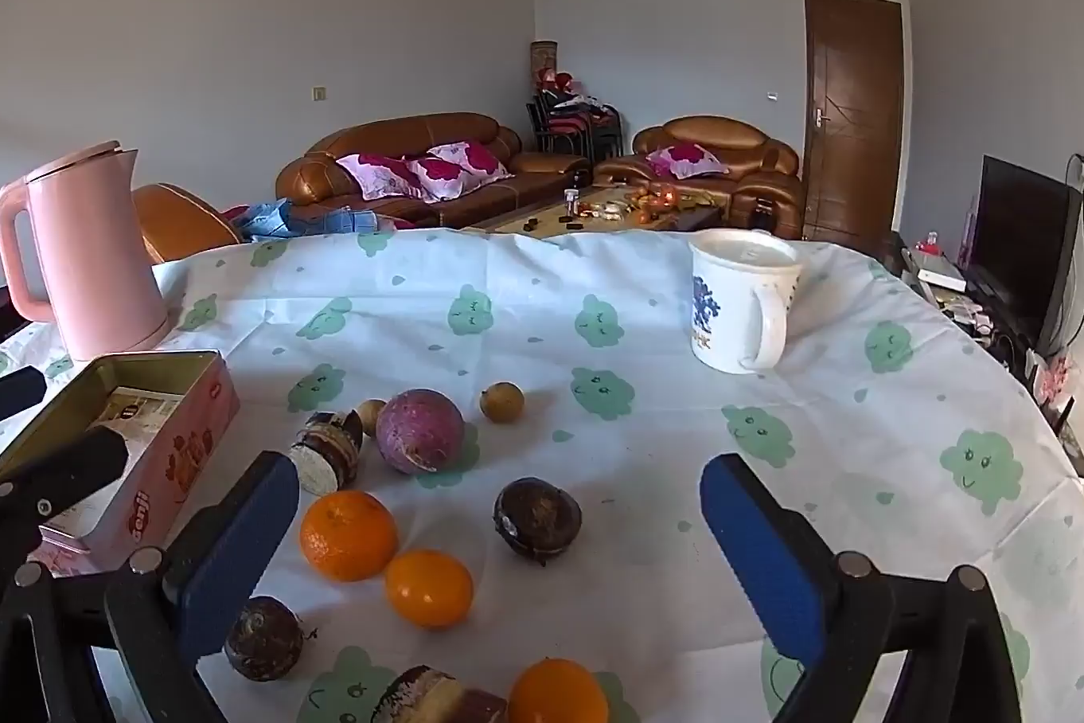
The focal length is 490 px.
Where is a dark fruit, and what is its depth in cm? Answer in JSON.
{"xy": [538, 517], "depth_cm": 21.6}
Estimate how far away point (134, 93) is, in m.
1.781
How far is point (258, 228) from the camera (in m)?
1.384
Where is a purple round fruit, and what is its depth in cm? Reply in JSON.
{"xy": [419, 427], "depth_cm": 25.9}
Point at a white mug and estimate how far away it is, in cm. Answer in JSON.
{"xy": [746, 275], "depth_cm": 31.7}
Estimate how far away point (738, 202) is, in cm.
283.3
